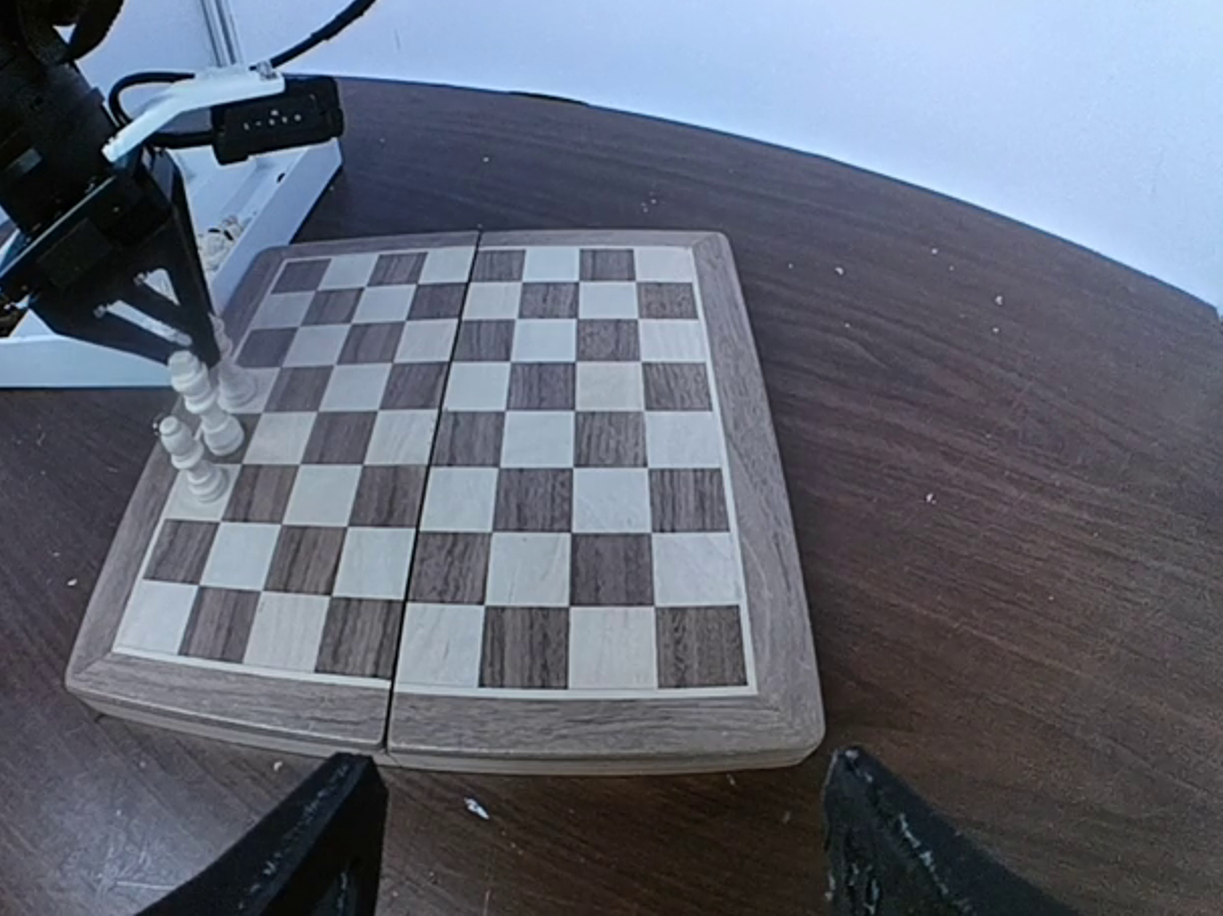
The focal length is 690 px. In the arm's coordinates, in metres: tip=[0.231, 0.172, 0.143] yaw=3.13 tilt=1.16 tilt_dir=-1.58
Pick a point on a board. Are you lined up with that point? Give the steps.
Board: at (499, 547)
Where the gripper would land if lowered vertically: (607, 874)
Gap right in the picture ≈ -0.036 m
Gap up in the picture ≈ 0.114 m
Picture right, in the arm's axes = (cos(yaw), sin(yaw)) = (cos(3.13), sin(3.13)) = (-1.000, 0.012)
Picture up, in the arm's axes = (-sin(yaw), cos(yaw)) = (-0.012, -1.000)
Move = gap right × picture right + gap up × picture up = -0.036 × (-1.000, 0.012) + 0.114 × (-0.012, -1.000) = (0.035, -0.114) m
Goal = tip + move = (0.231, 0.172) + (0.035, -0.114) = (0.266, 0.058) m
Distance to move = √(0.035² + (-0.114)²) = 0.119 m
Lined up (within 0.02 m)? 0.119 ≥ 0.02, so no
